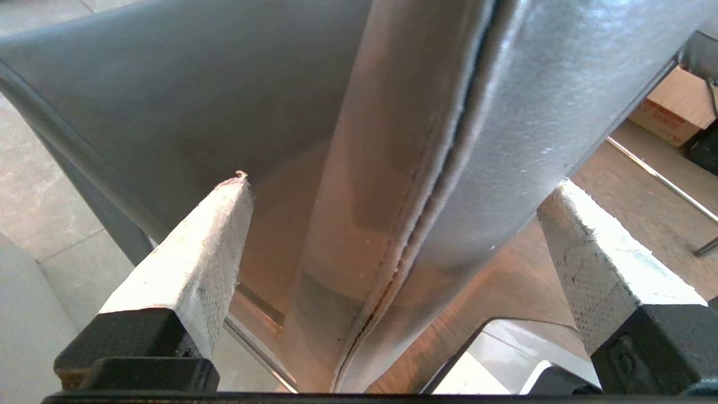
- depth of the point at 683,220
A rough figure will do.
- 114 cm.
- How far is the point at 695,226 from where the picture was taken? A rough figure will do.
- 113 cm.
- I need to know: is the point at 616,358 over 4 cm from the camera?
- Yes.
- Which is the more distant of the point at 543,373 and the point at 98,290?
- The point at 98,290.
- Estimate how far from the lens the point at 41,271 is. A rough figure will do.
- 74 cm.
